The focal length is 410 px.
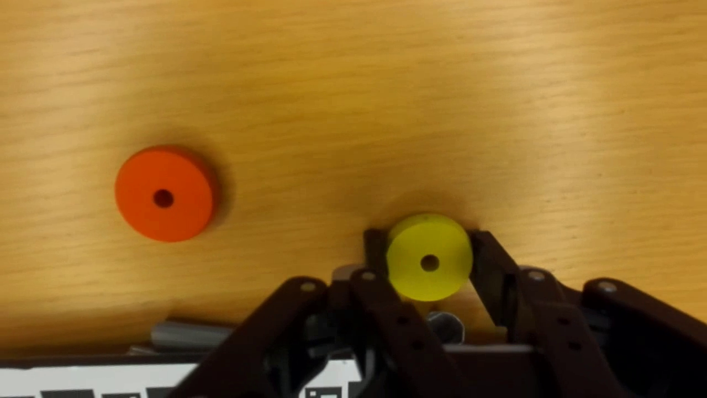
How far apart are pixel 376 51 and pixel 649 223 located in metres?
0.140

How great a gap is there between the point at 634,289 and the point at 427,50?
0.104 meters

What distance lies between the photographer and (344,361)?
16.3 centimetres

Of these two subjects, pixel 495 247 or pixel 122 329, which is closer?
pixel 495 247

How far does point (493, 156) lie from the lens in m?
0.164

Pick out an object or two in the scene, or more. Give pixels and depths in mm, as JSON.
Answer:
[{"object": "yellow disc", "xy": [430, 246], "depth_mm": 163}]

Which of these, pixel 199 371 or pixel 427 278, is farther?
pixel 427 278

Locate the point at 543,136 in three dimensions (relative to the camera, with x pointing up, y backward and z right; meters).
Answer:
(0.026, -0.163, 0.076)

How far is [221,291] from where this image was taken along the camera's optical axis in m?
0.174

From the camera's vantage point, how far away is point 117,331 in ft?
0.577

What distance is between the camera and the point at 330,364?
0.163 meters

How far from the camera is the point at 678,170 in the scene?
17.1 cm

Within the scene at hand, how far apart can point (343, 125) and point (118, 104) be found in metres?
0.083

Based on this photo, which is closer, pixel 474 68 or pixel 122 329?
pixel 474 68

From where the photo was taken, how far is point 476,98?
15.7 cm

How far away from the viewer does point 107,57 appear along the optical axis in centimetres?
14.5

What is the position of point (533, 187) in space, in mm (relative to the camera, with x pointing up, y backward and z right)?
(6, -169, 75)

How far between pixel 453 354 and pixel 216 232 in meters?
0.110
